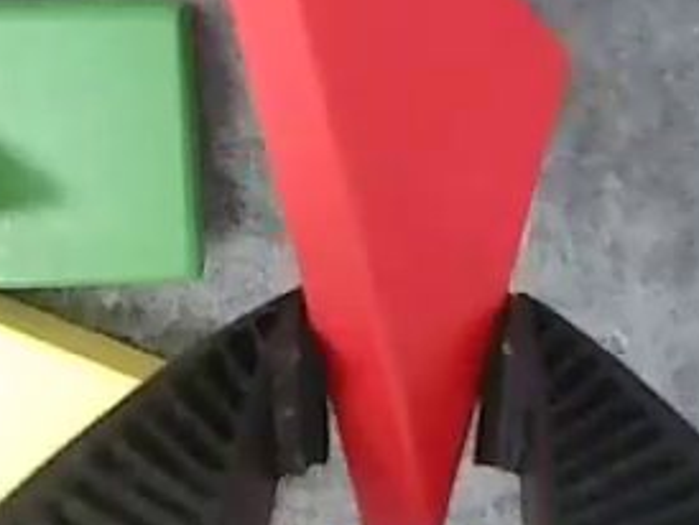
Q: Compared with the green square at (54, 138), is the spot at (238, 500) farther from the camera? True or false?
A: False
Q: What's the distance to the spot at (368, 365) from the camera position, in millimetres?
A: About 119 mm
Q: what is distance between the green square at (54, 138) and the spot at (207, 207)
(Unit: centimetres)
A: About 2.3 cm
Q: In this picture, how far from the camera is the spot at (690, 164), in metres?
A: About 0.153 m
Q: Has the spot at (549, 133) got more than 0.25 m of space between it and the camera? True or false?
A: False
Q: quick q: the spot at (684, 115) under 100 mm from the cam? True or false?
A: False
